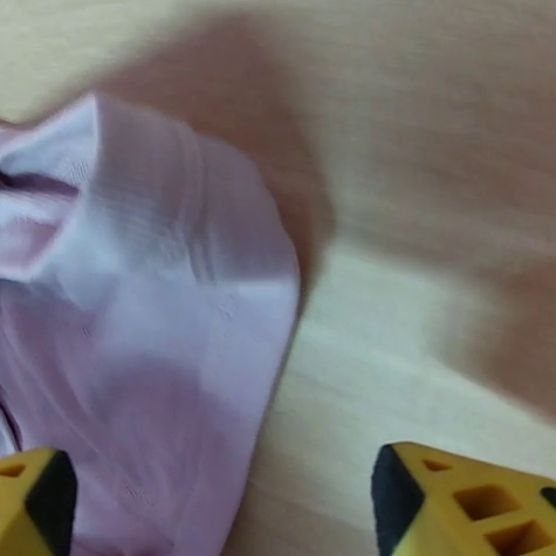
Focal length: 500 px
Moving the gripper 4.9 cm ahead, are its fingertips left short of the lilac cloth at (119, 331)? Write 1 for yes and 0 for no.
1
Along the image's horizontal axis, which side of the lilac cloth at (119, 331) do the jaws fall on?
right
